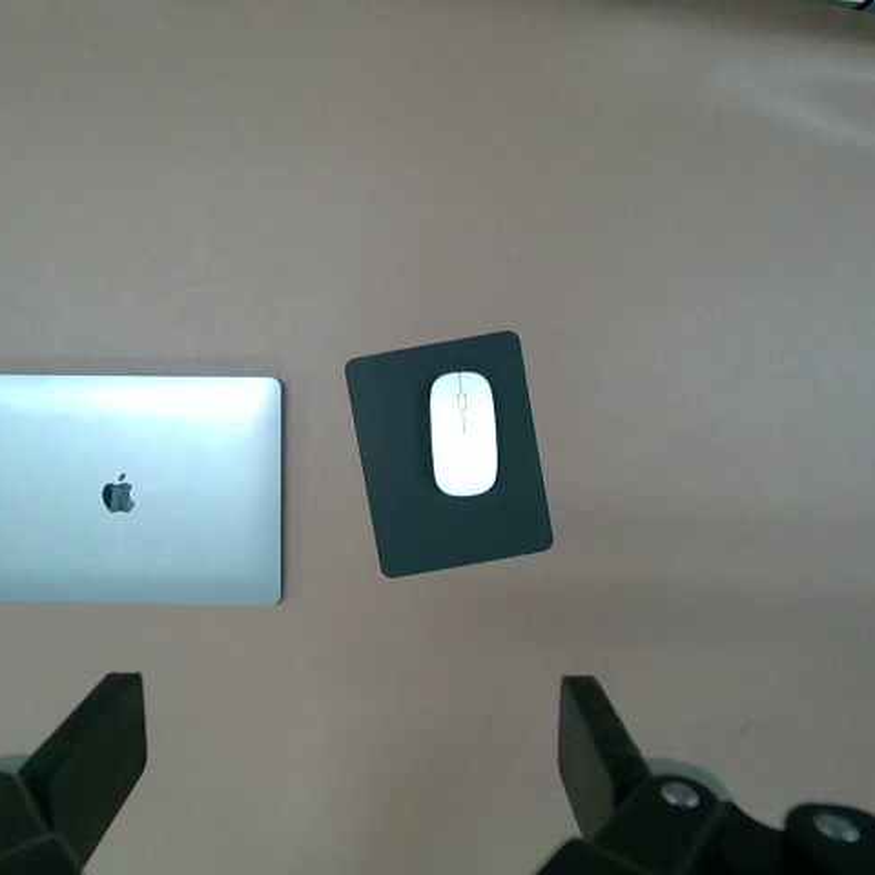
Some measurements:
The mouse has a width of 58 millimeters.
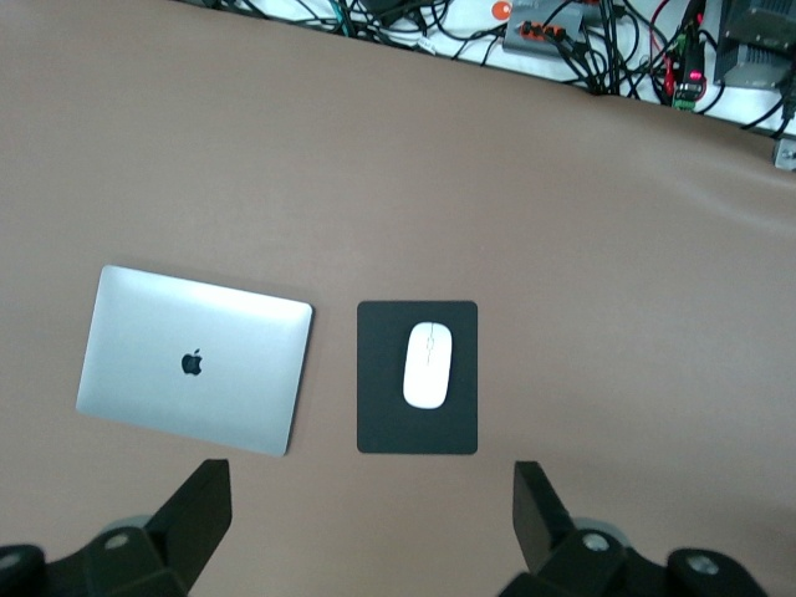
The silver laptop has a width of 209 millimeters.
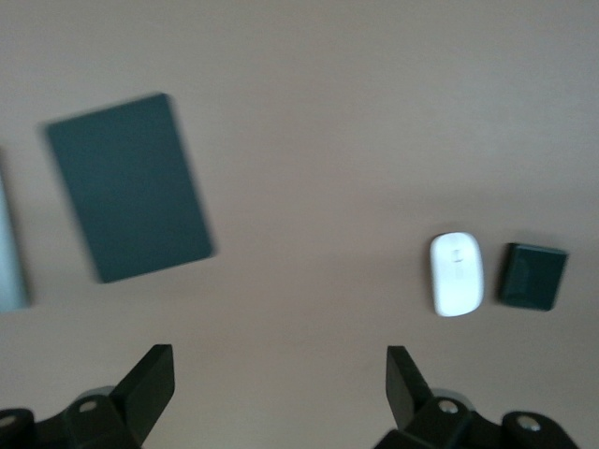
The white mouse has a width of 61 millimeters.
